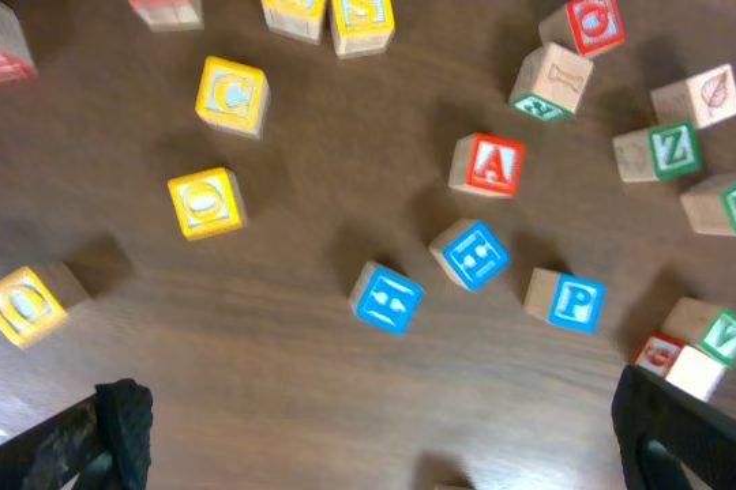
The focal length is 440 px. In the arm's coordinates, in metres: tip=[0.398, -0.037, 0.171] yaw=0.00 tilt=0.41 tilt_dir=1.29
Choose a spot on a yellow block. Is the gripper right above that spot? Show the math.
Yellow block: pixel (23, 311)
Spot straight below the gripper: (330, 282)
Offset right in the picture: about -0.159 m
Offset up in the picture: about -0.009 m
Picture right, in the arm's axes = (cos(yaw), sin(yaw)) = (cos(0.00), sin(0.00)) = (1.000, 0.000)
Picture up, in the arm's axes = (-sin(yaw), cos(yaw)) = (0.000, 1.000)
Move = offset right * picture right + offset up * picture up = -0.159 * (1.000, 0.000) + (-0.009) * (0.000, 1.000) = (-0.159, -0.009) m
Target = tip + move = (0.398, -0.037) + (-0.159, -0.009) = (0.239, -0.046) m
Length of the move = sqrt((-0.159)^2 + (-0.009)^2) = 0.159 m
Lined up (within 0.02 m)? 0.159 >= 0.02, so no
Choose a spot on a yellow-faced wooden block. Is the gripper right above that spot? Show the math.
Yellow-faced wooden block: pixel (206, 192)
Spot straight below the gripper: (330, 282)
Offset right in the picture: about -0.066 m
Offset up in the picture: about 0.052 m
Picture right, in the arm's axes = (cos(yaw), sin(yaw)) = (cos(0.00), sin(0.00)) = (1.000, 0.000)
Picture up, in the arm's axes = (-sin(yaw), cos(yaw)) = (0.000, 1.000)
Move = offset right * picture right + offset up * picture up = -0.066 * (1.000, 0.000) + 0.052 * (0.000, 1.000) = (-0.066, 0.052) m
Target = tip + move = (0.398, -0.037) + (-0.066, 0.052) = (0.332, 0.015) m
Length of the move = sqrt((-0.066)^2 + 0.052^2) = 0.084 m
Lined up (within 0.02 m)? 0.084 >= 0.02, so no
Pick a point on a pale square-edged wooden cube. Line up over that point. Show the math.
Pale square-edged wooden cube: pixel (699, 100)
Spot straight below the gripper: (330, 282)
Offset right in the picture: about 0.217 m
Offset up in the picture: about 0.113 m
Picture right, in the arm's axes = (cos(yaw), sin(yaw)) = (cos(0.00), sin(0.00)) = (1.000, 0.000)
Picture up, in the arm's axes = (-sin(yaw), cos(yaw)) = (0.000, 1.000)
Move = offset right * picture right + offset up * picture up = 0.217 * (1.000, 0.000) + 0.113 * (0.000, 1.000) = (0.217, 0.113) m
Target = tip + move = (0.398, -0.037) + (0.217, 0.113) = (0.615, 0.076) m
Length of the move = sqrt(0.217^2 + 0.113^2) = 0.245 m
Lined up already (within 0.02 m)? 0.245 >= 0.02, so no
